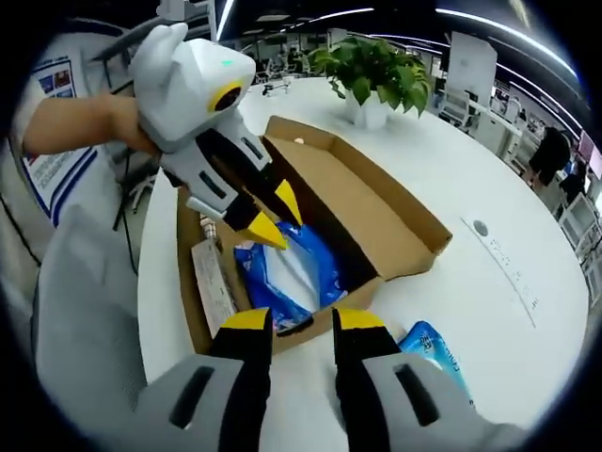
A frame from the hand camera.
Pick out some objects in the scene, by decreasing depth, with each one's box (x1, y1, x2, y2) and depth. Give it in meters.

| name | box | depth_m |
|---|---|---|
| white office chair | [254, 58, 274, 84] | 4.094 |
| white office chair | [129, 173, 156, 214] | 1.581 |
| green potted plant | [309, 37, 432, 129] | 0.387 |
| brown cardboard box | [177, 117, 452, 353] | 0.200 |
| blue plastic packet | [234, 222, 347, 331] | 0.188 |
| white box | [191, 239, 236, 338] | 0.153 |
| blue plastic packet | [398, 321, 474, 406] | 0.141 |

